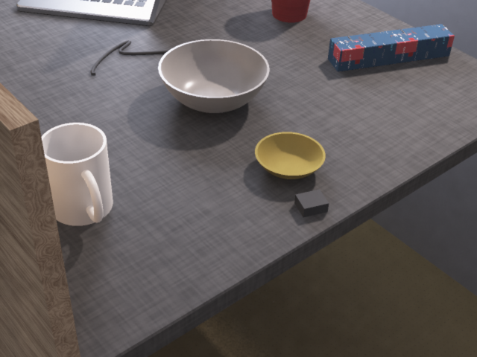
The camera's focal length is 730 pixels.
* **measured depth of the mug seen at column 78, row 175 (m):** 0.78
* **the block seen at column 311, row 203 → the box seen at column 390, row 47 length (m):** 0.37
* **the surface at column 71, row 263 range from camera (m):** 0.78
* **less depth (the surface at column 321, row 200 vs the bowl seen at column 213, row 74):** surface at column 321, row 200
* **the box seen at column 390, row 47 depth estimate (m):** 1.10
